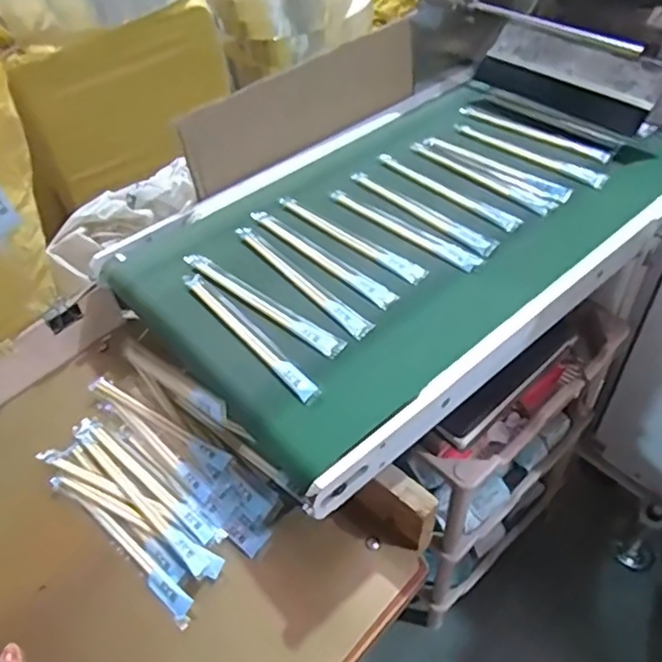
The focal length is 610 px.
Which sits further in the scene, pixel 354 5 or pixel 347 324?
pixel 354 5

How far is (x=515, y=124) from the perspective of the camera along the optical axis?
882 mm

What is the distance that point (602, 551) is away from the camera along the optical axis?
1078 millimetres

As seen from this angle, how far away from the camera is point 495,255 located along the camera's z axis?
26.77 inches

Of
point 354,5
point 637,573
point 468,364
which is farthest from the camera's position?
point 354,5

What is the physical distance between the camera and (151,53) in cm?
114.5

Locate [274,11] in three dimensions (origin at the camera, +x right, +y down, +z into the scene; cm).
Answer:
(-14.0, -79.4, 148.4)

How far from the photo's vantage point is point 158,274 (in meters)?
0.699

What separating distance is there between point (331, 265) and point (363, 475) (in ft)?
0.813

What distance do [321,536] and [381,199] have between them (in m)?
0.413

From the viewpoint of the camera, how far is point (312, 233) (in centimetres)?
73.5

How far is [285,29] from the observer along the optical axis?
1531 millimetres

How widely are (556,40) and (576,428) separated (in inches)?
21.75

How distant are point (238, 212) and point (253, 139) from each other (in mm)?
111

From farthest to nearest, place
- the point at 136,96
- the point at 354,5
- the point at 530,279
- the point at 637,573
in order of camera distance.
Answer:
1. the point at 354,5
2. the point at 136,96
3. the point at 637,573
4. the point at 530,279

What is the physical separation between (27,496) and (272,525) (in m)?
0.266

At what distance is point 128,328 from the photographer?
31.39 inches

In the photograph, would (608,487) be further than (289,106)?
Yes

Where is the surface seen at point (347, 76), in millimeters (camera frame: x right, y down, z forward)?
(23, -355, 839)

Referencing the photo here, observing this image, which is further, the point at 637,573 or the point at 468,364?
the point at 637,573

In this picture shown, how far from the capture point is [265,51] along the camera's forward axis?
1607 millimetres

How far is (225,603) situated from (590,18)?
0.980 metres

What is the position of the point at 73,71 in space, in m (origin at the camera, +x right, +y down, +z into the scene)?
(-0.460, -0.463, 1.059)
